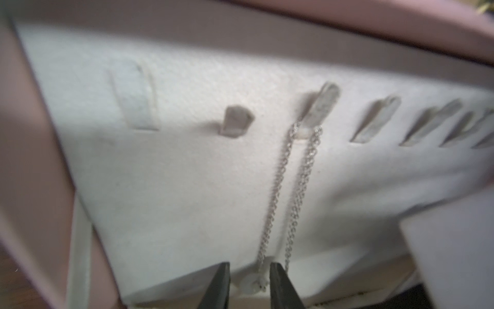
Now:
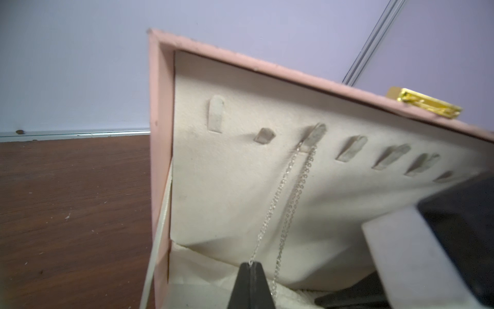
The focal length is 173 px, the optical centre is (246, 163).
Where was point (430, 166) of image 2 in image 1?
moved
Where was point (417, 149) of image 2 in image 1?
moved
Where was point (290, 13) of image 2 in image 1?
out of view
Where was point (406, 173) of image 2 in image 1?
moved
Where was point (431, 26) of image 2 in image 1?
out of view
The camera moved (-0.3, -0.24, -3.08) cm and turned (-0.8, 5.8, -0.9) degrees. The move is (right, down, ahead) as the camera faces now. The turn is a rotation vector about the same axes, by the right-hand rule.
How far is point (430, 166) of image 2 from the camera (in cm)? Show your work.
Same point in image 1: it moved, so can't triangulate
Depth ≈ 9.3 cm
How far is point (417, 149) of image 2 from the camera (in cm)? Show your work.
Same point in image 1: it moved, so can't triangulate
Depth ≈ 8.7 cm
